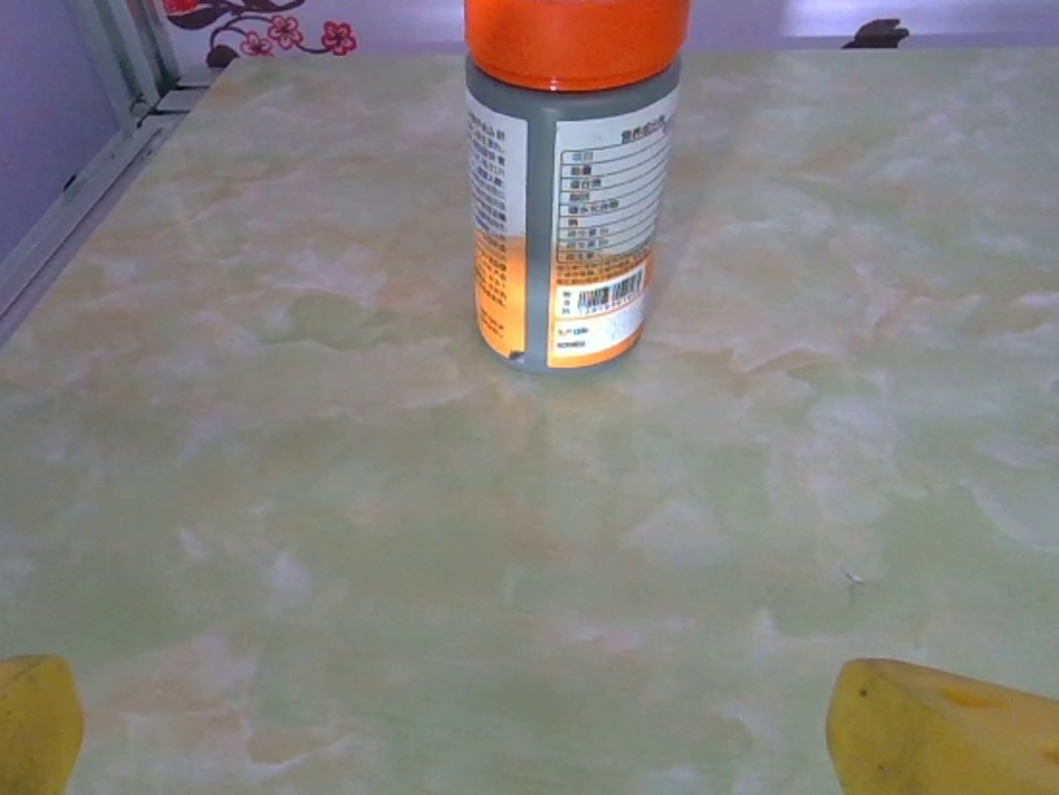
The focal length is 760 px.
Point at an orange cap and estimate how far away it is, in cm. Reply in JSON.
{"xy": [555, 20], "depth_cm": 15.6}
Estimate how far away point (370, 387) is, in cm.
23.6
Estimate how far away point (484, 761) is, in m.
0.159
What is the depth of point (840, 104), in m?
0.327
